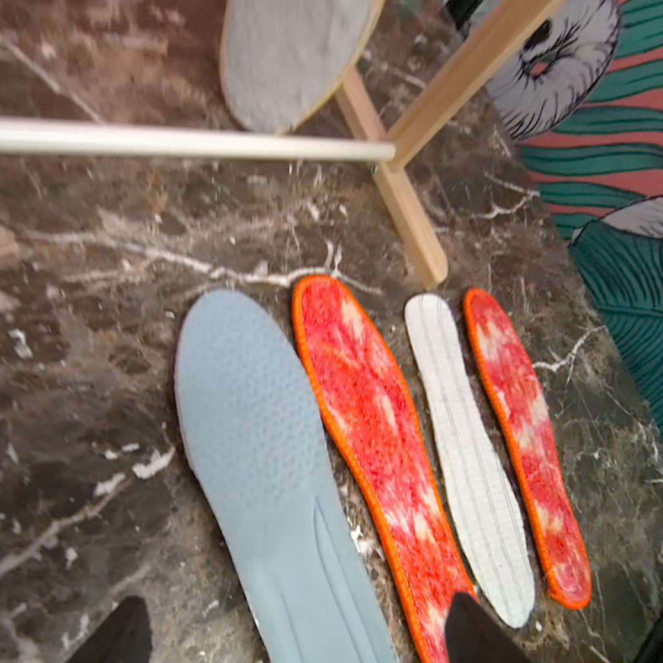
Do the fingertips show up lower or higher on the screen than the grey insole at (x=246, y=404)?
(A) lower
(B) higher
A
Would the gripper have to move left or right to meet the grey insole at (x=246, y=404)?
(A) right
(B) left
B
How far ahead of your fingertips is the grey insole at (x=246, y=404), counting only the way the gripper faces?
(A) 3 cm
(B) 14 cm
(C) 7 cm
B
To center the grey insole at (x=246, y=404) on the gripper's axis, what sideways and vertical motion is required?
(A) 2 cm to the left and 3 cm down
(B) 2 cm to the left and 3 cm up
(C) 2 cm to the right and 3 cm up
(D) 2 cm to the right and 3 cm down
A
